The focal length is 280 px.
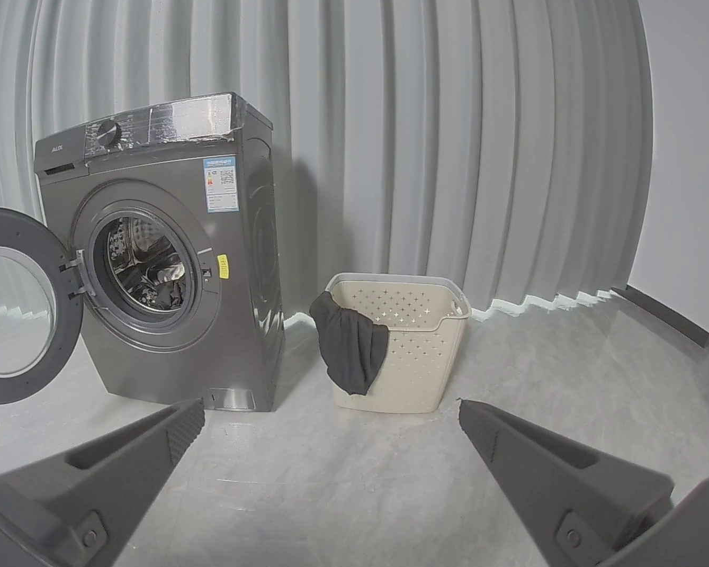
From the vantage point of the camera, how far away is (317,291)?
3.876 ft

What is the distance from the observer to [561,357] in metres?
1.021

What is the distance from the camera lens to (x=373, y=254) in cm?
117.4

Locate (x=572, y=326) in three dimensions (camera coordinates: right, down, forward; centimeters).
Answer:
(113.6, 23.6, 123.7)

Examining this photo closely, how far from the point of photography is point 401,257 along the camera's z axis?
120.3 cm

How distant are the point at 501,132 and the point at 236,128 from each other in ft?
3.594

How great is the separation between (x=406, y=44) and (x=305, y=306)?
1.184 meters

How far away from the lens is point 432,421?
2.546 ft

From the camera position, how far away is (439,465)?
642 millimetres

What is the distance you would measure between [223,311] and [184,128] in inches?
16.22

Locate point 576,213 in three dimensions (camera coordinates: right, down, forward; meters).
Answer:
(1.172, -0.342, 1.204)

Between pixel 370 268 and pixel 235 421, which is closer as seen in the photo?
pixel 235 421

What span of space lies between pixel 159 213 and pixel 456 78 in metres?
1.155

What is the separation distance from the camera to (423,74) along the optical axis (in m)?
0.872

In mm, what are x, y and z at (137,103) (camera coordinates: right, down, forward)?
(-877, -734, 776)

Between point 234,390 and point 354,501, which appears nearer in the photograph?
point 354,501

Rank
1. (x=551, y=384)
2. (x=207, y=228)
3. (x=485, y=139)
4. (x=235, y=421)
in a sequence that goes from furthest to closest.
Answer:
1. (x=485, y=139)
2. (x=551, y=384)
3. (x=235, y=421)
4. (x=207, y=228)

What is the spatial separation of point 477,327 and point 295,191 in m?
1.025

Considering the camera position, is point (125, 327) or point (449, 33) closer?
point (125, 327)

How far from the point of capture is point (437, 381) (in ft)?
2.439

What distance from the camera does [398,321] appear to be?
0.940 m

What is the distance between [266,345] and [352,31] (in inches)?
46.03

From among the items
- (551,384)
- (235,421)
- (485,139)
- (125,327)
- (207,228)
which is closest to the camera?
(207,228)
